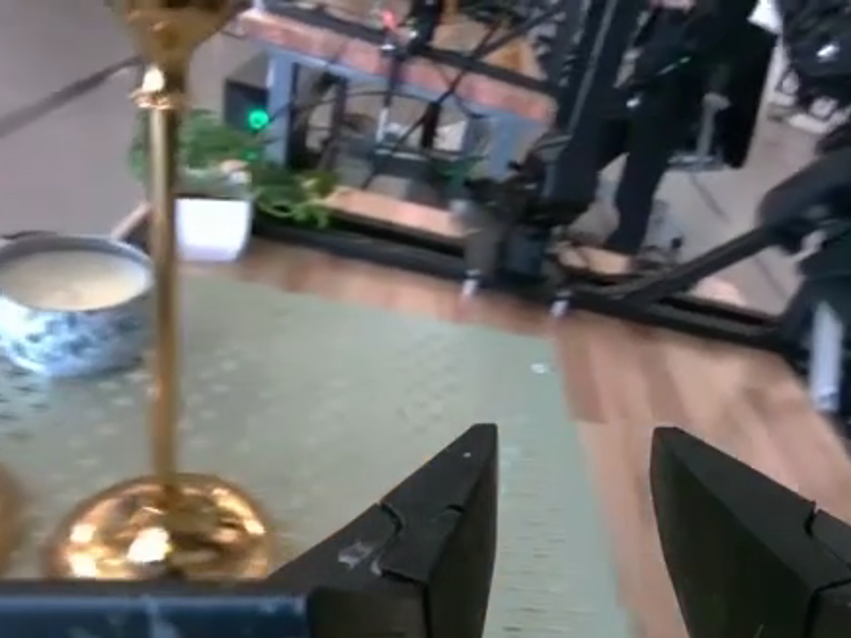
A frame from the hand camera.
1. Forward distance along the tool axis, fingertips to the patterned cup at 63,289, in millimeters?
144 millimeters
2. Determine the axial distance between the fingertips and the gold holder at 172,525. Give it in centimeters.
6.9 centimeters
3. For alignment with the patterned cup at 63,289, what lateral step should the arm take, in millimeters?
191 millimeters left
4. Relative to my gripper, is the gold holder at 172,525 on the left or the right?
left
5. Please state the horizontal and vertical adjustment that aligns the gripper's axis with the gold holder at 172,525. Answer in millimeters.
119 millimeters left; 61 millimeters down
